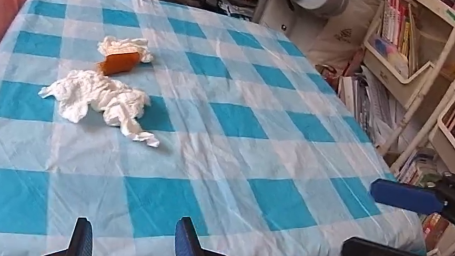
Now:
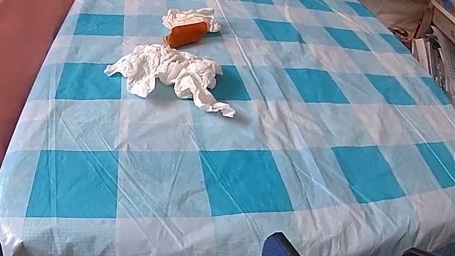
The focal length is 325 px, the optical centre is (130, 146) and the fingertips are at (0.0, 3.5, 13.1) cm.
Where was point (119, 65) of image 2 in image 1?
[53, 88]
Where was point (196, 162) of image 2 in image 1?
[121, 187]
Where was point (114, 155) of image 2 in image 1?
[46, 176]
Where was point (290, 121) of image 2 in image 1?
[210, 154]
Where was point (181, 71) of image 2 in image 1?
[111, 100]
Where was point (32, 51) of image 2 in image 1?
out of view
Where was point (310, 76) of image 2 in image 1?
[233, 111]
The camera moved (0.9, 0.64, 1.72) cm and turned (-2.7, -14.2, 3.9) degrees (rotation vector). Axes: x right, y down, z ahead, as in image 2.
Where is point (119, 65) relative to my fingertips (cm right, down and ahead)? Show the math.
In image 1: (53, 88)
Lens distortion: too large to triangulate
Depth ≈ 28.2 cm
Right of the camera = (x - centre x) × depth / focal length = (119 - 130) × 28.2 / 325 = -1.0 cm
Down from the camera = (y - centre y) × depth / focal length = (65 - 146) × 28.2 / 325 = -7.0 cm
From the fingertips = (right, down, depth) - fingertips = (-1.0, -7.0, 28.2) - (0.0, 3.5, 13.1) = (-1.0, -10.5, 15.1) cm
Between the fingers? no
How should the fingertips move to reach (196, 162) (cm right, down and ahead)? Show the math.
In image 1: (121, 187)
Lens distortion: small
Corrected for the turn = (121, 187) rotated by (2.7, 14.2, -3.9) degrees = (205, 170)
Shift in x = 205 - 196 = 9 px, too small to triangulate
Depth ≈ 21.5 cm
Right of the camera = (x - centre x) × depth / focal length = (196 - 130) × 21.5 / 325 = 4.4 cm
Down from the camera = (y - centre y) × depth / focal length = (162 - 146) × 21.5 / 325 = 1.1 cm
From the fingertips = (right, down, depth) - fingertips = (4.4, 1.1, 21.5) - (0.0, 3.5, 13.1) = (4.4, -2.4, 8.4) cm
Between the fingers? no
